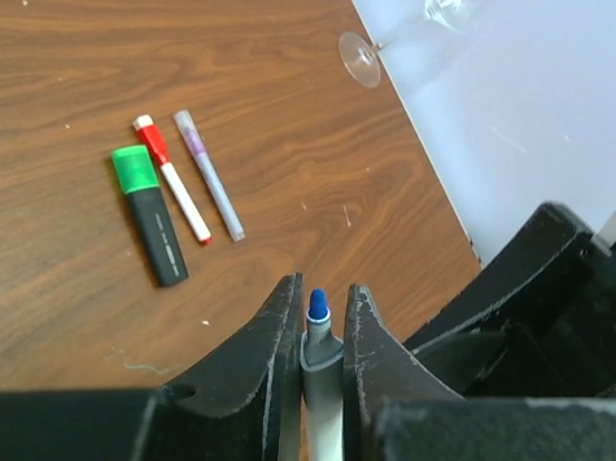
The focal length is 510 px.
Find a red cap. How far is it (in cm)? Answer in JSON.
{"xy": [148, 134], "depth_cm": 39.2}
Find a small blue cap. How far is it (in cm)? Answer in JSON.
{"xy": [318, 308], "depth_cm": 12.0}
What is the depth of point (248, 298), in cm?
42.6
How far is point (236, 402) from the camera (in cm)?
6.8
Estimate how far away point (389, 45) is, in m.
0.785
